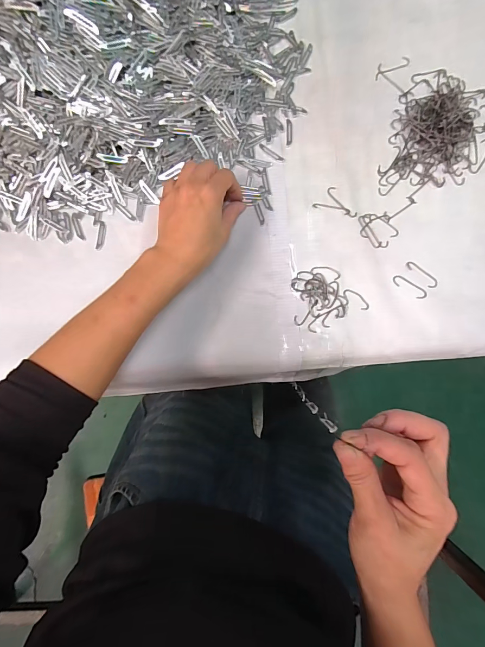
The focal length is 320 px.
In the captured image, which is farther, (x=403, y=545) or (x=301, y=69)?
(x=301, y=69)

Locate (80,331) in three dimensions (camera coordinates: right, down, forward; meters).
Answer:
(-0.132, 0.007, 0.265)

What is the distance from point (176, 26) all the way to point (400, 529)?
0.499 meters

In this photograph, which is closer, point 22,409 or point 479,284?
point 22,409

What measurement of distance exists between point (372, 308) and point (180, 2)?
1.278 ft

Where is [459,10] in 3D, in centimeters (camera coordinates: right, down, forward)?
(25.1, -36.3, 37.5)

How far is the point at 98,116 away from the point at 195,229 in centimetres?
17.6

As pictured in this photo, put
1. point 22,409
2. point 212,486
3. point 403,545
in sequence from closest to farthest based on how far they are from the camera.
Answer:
point 403,545, point 22,409, point 212,486

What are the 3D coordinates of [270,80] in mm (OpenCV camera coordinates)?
(32, -279, 371)

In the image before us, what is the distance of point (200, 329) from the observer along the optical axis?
1.179 ft

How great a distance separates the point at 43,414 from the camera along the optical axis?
232mm

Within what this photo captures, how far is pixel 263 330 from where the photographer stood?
0.363 m

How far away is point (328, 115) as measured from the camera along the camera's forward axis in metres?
0.378

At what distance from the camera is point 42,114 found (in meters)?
0.339

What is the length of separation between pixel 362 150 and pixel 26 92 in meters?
0.367

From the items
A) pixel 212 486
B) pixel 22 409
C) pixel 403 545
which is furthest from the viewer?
pixel 212 486

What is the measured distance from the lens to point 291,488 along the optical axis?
397mm

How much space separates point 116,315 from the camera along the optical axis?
0.895ft

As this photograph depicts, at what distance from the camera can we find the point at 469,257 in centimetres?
37.7

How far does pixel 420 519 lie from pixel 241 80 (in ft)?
1.442

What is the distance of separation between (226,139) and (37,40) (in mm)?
205

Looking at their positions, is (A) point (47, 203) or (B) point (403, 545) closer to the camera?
(B) point (403, 545)

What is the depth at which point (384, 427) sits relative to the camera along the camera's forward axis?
0.220 m
